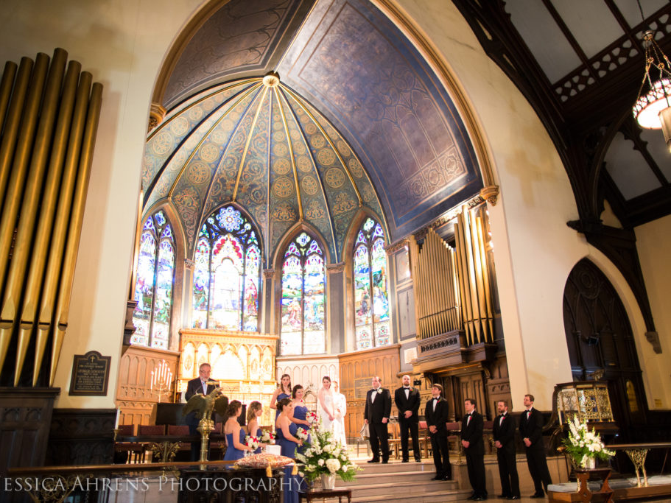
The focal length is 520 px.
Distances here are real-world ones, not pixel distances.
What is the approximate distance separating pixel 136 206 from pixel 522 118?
8427 mm

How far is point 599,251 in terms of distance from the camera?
36.5ft

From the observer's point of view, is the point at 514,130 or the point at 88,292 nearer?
the point at 88,292

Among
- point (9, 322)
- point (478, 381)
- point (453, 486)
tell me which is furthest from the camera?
point (478, 381)

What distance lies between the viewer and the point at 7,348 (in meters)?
5.24

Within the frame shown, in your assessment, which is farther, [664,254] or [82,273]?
[664,254]

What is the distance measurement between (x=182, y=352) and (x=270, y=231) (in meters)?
4.74

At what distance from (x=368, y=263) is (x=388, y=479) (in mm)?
8238

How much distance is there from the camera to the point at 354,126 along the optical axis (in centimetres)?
1362

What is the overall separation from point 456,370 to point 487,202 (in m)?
3.60

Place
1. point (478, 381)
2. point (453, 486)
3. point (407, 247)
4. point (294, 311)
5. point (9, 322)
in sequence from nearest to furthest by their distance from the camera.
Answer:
point (9, 322)
point (453, 486)
point (478, 381)
point (407, 247)
point (294, 311)

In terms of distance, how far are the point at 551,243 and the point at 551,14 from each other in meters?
4.48

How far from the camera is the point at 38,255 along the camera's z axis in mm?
5549

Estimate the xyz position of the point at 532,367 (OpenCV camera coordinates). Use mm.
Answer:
(3446, 2039, 9057)

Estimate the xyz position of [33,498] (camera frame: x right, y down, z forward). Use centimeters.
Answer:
(-240, 197, 411)

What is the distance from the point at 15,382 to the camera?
5174mm

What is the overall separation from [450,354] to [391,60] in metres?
6.49

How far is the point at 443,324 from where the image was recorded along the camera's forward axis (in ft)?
36.6

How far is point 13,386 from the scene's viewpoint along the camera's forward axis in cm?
517

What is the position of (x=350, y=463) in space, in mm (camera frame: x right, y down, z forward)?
(172, 2352, 5731)

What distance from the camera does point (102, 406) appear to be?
219 inches

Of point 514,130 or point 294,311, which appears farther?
point 294,311

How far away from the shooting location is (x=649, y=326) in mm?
11028
